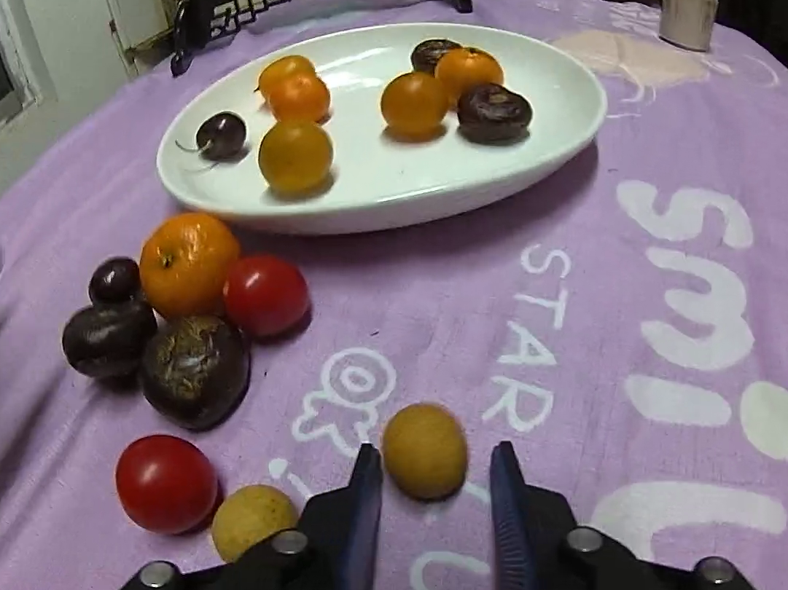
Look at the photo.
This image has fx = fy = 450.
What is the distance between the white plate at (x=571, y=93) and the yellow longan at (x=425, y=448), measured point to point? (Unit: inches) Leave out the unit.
8.8
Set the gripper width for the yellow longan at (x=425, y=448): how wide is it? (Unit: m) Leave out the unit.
0.023
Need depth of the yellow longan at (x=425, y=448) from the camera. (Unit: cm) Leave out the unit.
11.4
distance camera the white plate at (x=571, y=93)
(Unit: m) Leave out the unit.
0.227
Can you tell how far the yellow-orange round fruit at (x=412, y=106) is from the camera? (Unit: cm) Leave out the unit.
20.9
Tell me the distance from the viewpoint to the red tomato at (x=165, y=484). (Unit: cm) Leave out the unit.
10.6
